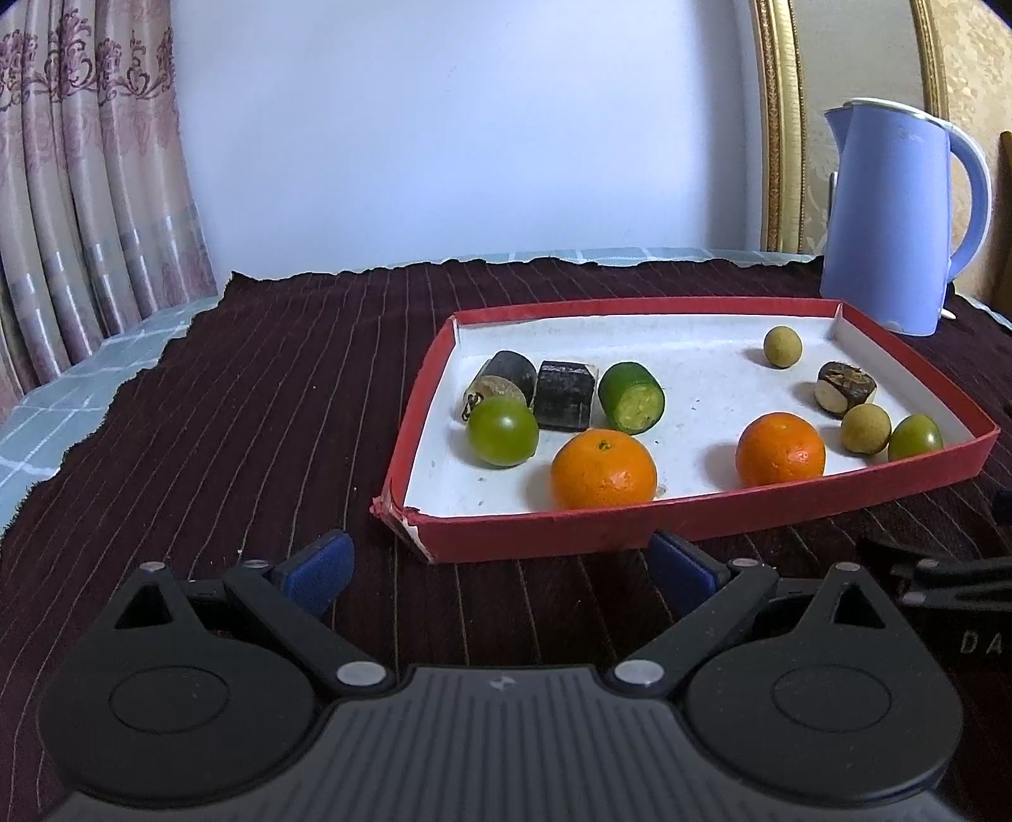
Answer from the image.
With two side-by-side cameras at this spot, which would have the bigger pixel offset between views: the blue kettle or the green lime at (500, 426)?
the green lime
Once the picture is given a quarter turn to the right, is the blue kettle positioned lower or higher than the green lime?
lower
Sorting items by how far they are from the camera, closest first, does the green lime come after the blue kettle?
no
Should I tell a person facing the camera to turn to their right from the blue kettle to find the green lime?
yes
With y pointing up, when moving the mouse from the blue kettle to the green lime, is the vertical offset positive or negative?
negative
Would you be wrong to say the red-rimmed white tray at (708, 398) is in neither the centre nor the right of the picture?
yes
